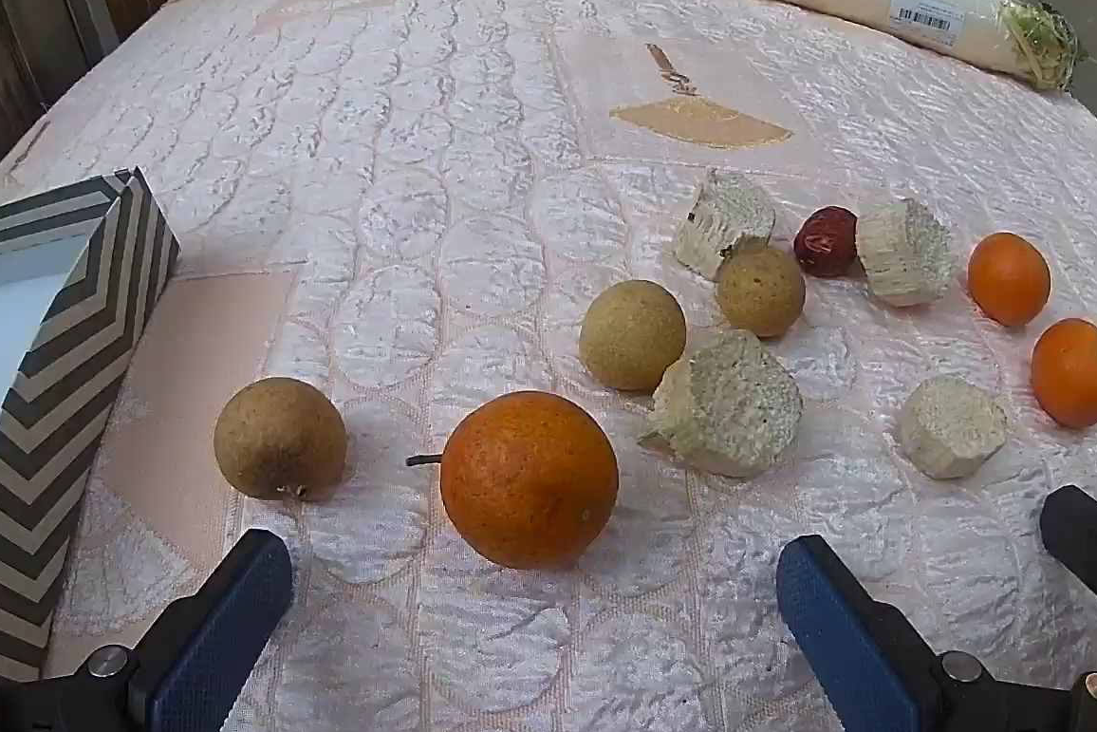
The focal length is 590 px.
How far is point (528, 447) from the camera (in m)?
0.095
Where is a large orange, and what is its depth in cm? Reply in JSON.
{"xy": [529, 478], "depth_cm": 9.3}
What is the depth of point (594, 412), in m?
0.133
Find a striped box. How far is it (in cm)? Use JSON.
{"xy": [58, 391], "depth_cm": 10.8}
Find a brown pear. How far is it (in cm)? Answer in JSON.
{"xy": [281, 439], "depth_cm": 10.5}
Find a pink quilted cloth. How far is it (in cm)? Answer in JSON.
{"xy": [447, 144], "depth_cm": 19.9}
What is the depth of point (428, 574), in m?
0.111
